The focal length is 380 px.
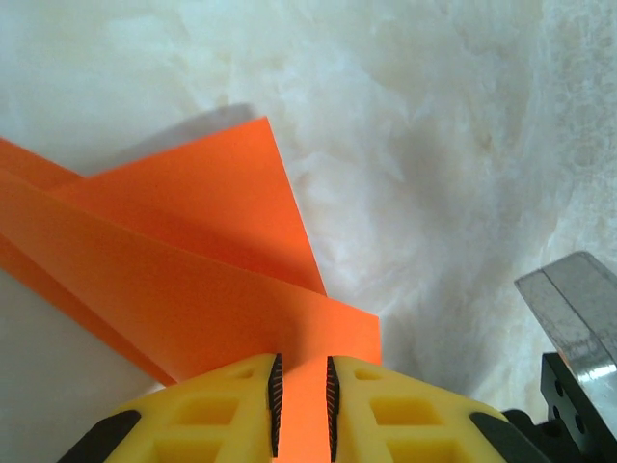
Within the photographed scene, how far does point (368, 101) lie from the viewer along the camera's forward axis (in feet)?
0.47

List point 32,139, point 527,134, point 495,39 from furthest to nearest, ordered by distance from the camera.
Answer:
1. point 527,134
2. point 495,39
3. point 32,139

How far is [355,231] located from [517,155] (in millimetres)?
153

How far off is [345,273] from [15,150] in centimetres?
10.2

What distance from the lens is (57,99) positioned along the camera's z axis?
0.08 metres

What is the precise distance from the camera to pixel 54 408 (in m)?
0.08

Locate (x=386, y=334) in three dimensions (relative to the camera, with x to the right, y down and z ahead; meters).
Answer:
(0.034, 0.040, 0.154)

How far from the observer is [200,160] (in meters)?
0.10

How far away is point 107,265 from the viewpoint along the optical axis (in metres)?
0.08

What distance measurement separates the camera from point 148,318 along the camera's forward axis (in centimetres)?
8.6

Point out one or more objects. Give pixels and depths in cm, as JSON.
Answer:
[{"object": "paper", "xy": [194, 261], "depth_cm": 8.8}]

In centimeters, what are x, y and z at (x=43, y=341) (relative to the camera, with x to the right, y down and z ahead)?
(-5.5, 2.3, 8.1)

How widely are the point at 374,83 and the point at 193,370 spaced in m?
0.12

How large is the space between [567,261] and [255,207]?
9.6 centimetres

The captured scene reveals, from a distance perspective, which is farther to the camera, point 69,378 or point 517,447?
point 69,378

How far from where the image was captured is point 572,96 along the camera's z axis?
29.7 cm

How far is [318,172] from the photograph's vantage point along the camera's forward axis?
12.9cm

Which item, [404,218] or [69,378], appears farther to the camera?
[404,218]
